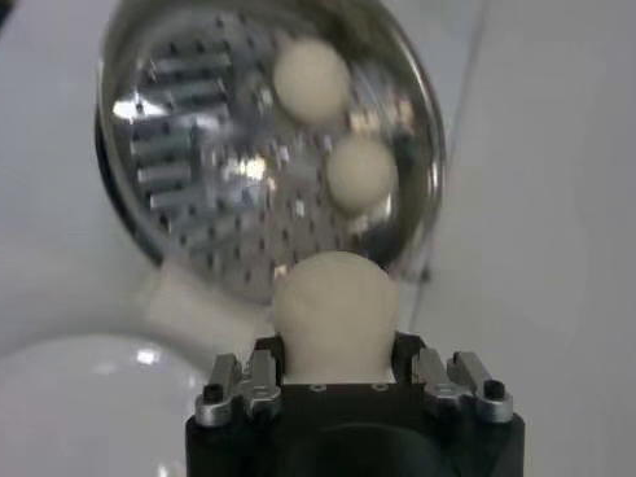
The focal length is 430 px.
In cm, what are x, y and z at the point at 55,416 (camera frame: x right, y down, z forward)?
(-25.6, 17.3, 40.9)

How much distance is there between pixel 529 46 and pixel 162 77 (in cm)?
57.5

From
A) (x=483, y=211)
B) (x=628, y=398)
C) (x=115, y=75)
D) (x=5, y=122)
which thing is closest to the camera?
(x=115, y=75)

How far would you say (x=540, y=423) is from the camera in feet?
1.400

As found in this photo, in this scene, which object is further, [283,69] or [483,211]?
[483,211]

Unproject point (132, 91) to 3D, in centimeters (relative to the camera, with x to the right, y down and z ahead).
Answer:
(-15.1, -11.9, 34.8)

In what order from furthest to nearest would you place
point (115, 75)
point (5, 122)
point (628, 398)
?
1. point (5, 122)
2. point (628, 398)
3. point (115, 75)

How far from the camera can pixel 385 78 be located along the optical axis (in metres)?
0.435

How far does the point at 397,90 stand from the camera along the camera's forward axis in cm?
43.3

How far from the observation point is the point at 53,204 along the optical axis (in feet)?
1.457

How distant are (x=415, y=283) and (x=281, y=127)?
0.341m

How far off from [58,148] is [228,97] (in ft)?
0.685

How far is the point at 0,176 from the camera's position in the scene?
42.6cm

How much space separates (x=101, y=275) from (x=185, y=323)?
0.207m

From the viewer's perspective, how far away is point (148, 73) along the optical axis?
35.6 centimetres

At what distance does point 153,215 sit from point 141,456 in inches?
10.60

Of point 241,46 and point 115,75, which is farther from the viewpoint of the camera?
point 241,46

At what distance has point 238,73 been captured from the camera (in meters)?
0.396

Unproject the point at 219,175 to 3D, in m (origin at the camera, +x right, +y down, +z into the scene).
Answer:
(-0.086, -0.055, 0.374)

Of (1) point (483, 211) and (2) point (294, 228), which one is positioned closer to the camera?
(2) point (294, 228)

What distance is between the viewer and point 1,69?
443mm

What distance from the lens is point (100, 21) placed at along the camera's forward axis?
1.625 ft

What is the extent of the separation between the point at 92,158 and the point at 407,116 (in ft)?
1.119
